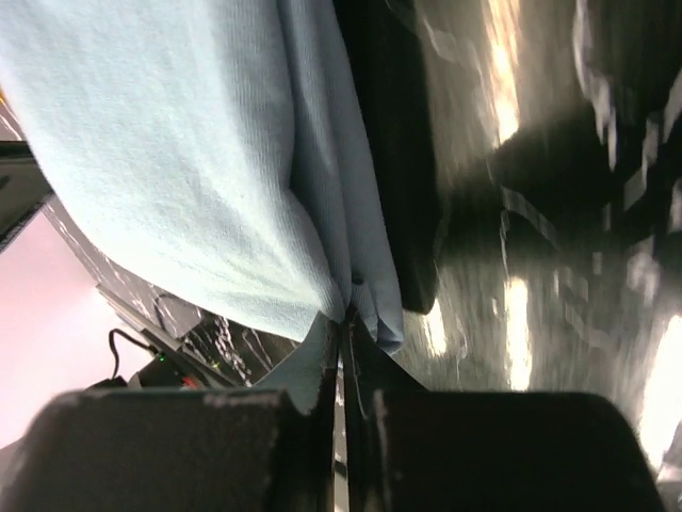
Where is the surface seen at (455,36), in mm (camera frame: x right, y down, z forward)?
(23, -47, 88)

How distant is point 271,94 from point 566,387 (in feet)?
0.399

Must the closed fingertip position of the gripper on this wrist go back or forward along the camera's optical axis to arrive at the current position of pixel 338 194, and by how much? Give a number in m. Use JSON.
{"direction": "back", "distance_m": 0.030}

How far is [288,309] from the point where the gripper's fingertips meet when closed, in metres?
0.020

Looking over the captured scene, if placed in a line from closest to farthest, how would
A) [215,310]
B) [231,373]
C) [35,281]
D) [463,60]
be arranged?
[463,60] < [215,310] < [231,373] < [35,281]

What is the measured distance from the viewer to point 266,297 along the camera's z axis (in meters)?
0.156

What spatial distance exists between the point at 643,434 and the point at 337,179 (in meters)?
0.114

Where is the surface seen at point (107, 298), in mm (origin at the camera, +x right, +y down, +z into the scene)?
(-464, 73, 806)

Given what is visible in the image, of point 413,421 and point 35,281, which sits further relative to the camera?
point 35,281

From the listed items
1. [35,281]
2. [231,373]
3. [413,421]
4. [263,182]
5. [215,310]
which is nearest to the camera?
[413,421]

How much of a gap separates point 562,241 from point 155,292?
1.468ft

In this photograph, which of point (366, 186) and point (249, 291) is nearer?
point (366, 186)

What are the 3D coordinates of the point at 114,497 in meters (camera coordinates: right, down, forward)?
(-0.016, 0.017, 0.029)

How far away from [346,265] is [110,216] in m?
0.113

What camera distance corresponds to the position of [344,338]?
4.32 inches

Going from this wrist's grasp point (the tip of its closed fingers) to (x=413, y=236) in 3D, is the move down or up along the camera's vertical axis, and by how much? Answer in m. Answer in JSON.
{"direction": "up", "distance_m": 0.027}

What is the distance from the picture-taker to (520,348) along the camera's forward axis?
5.15 inches

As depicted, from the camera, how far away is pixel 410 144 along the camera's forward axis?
0.369 feet

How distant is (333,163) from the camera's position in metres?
0.114

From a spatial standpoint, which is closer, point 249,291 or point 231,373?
point 249,291

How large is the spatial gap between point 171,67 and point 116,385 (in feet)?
1.893

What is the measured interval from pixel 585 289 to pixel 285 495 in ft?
0.301

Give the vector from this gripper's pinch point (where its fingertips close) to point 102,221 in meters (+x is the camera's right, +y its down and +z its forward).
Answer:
(-0.104, -0.036, 0.031)

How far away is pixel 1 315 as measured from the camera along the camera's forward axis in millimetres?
719

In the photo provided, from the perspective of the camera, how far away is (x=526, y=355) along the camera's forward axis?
13.1 cm

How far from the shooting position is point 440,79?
0.096m

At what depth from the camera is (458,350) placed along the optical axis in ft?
0.503
